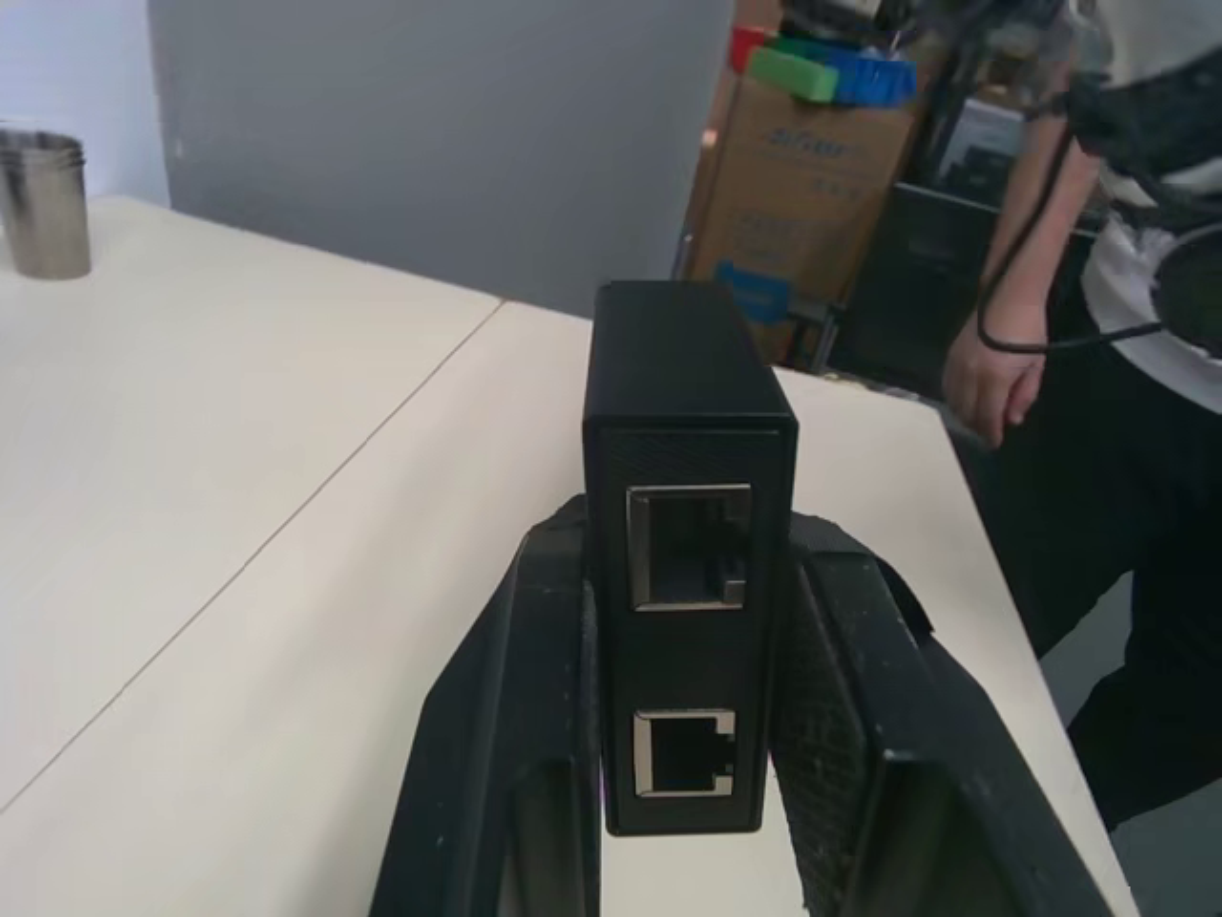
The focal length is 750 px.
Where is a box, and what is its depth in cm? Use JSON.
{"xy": [684, 411], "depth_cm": 7.1}
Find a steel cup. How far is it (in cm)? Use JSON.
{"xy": [44, 201], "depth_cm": 55.3}
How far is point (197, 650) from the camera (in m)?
0.30
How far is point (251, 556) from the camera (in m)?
0.36
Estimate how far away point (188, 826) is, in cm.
24.2
